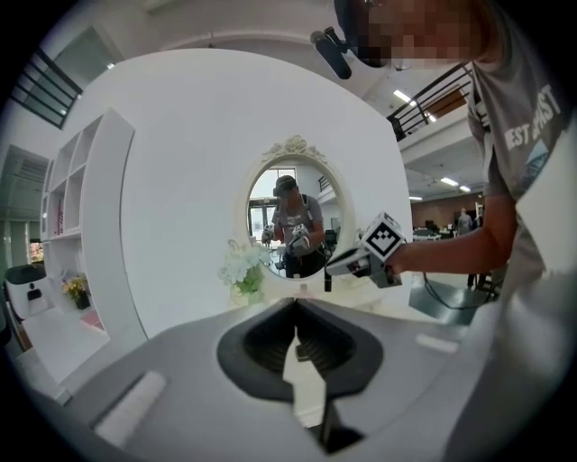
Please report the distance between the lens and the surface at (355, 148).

The camera depth at the surface at (355, 148) is 69.4 centimetres.

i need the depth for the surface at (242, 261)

The camera is separated from the surface at (242, 261) by 40.4 centimetres.

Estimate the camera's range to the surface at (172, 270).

The surface at (172, 270) has a depth from the camera of 50.7 centimetres.

